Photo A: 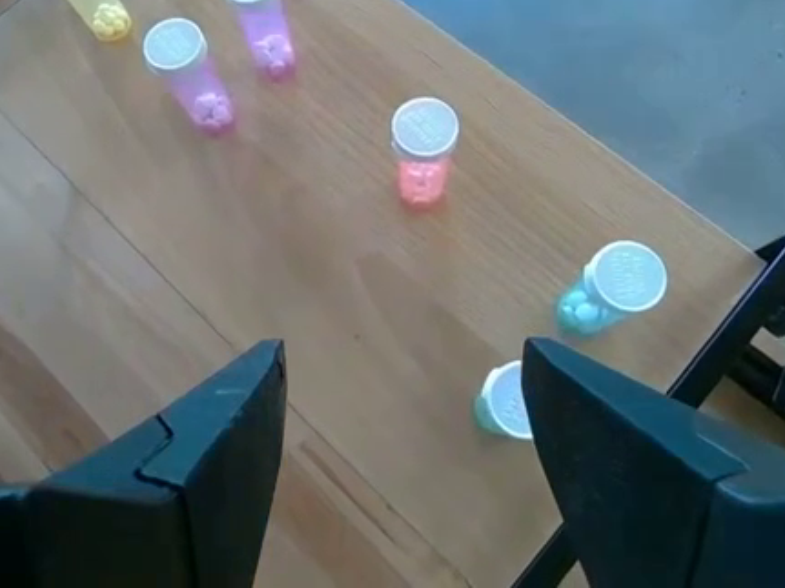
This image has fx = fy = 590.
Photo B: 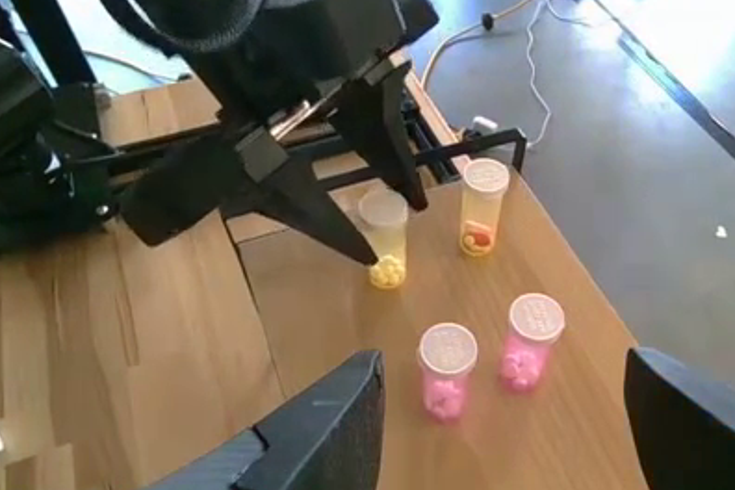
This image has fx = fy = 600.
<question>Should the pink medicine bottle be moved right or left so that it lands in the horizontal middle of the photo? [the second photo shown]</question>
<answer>left</answer>
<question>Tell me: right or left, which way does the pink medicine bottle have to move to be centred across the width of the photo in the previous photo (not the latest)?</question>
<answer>right</answer>
